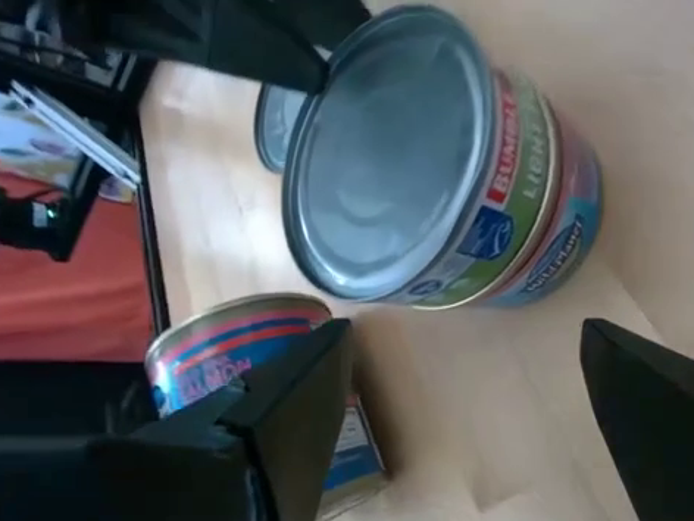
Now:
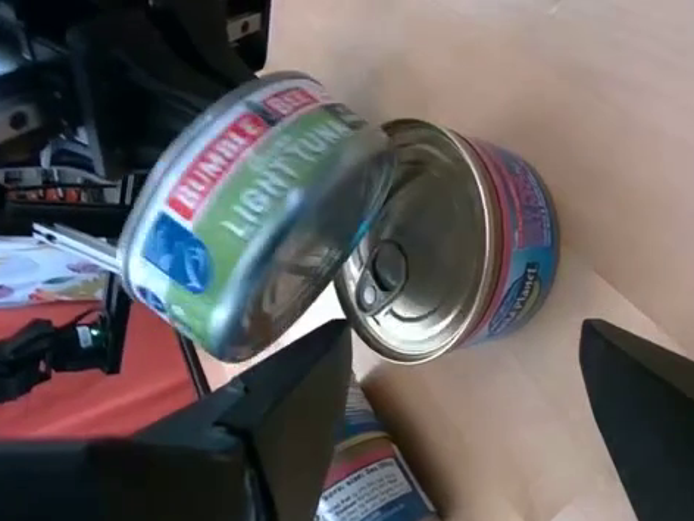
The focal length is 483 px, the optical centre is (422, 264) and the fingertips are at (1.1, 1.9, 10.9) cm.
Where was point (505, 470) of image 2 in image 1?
[466, 441]
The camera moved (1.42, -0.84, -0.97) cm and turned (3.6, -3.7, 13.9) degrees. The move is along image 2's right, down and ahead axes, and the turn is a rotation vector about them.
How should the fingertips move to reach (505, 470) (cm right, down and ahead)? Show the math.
Match in image 1: (466, 441)
Lens distortion: small
Without the rotation = (466, 441) rotated by (-3.6, 3.7, -13.9) degrees = (546, 458)
Shift in x = 546 − 505 = 41 px
Pixels from centre = 546 − 422 = 124 px
Depth = (focal length × move right − pixels from centre × move ahead) ÷ shift = (483 × 1.42 − 124 × (-0.97)) ÷ 41 = (685.86 − (-120.28)) ÷ 41 = 806.14 ÷ 41 = 19.7 cm
Right of the camera = (x − centre x) × depth ÷ focal length = (505 − 422) × 19.7 ÷ 483 = 3.4 cm
Down from the camera = (y − centre y) × depth ÷ focal length = (470 − 264) × 19.7 ÷ 483 = 8.4 cm
Offset = (right, down, depth) − fingertips = (3.4, 8.4, 19.7) − (1.1, 1.9, 10.9) = (2.3, 6.5, 8.8) cm
Between the fingers? no
